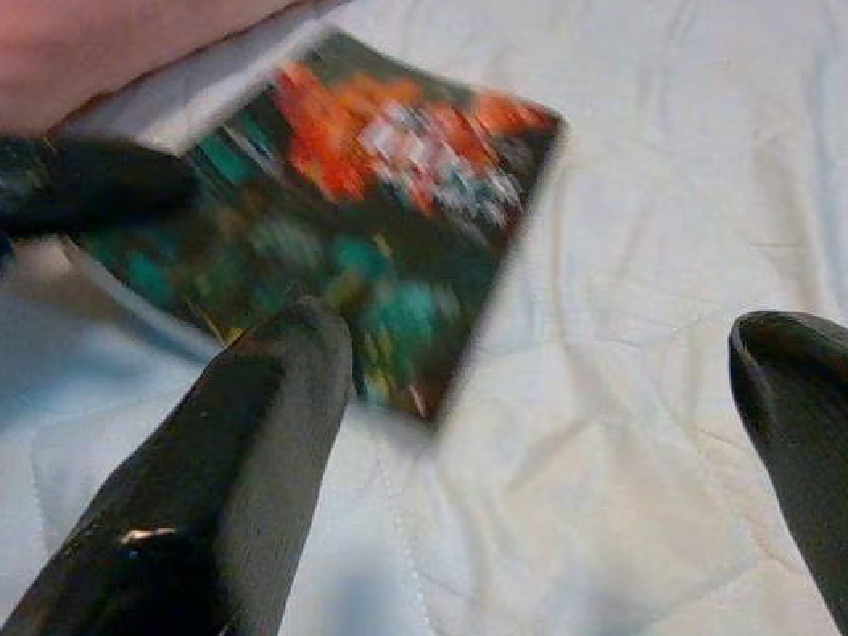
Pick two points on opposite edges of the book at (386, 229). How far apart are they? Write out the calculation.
Real size ≈ 14.5 cm
Endpoints: (194, 145), (496, 278)
Apparent size = sqrt((496 - 194)^2 + (278 - 145)^2) = 330 px
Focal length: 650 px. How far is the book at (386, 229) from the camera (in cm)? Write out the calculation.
Depth = focal length * real size / apparent size = 650 * 14.5 / 330 = 28.6 cm
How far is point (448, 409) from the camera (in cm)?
24.0
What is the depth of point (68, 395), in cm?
23.6
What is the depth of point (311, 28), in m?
0.427
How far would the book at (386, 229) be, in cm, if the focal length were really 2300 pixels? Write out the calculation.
Depth = focal length * real size / apparent size = 2300 * 14.5 / 330 = 101.1 cm
